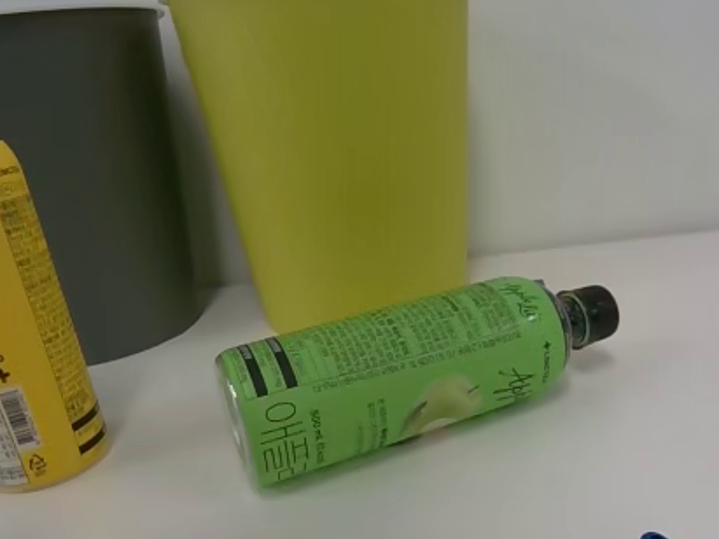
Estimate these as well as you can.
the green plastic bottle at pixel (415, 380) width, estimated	0.061 m
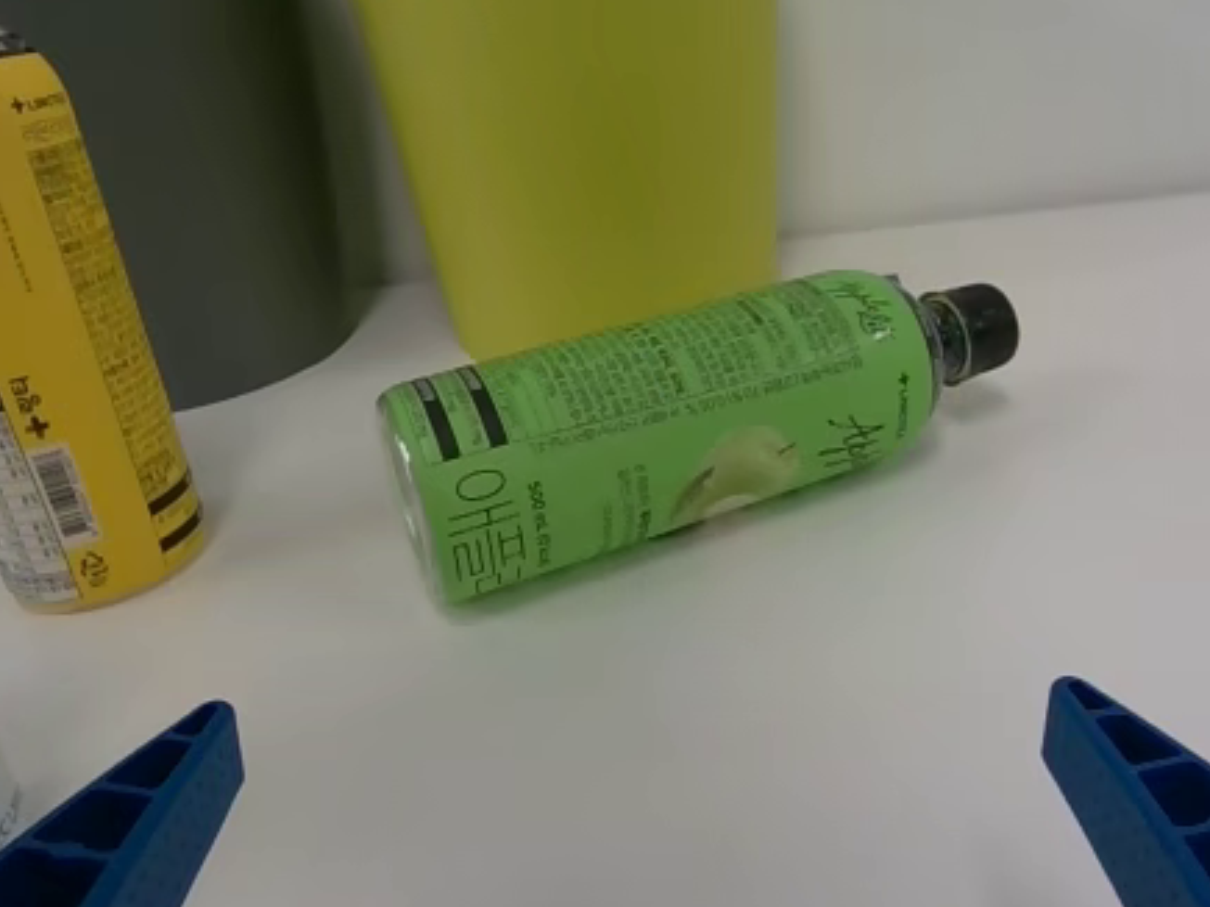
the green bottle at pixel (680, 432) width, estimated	0.061 m
